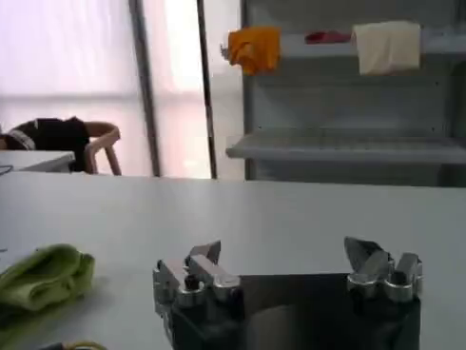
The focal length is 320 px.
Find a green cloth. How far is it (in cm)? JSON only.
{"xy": [47, 280], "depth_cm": 28.9}
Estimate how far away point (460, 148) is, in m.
1.14
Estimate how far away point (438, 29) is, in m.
1.29
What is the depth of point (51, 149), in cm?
168.9
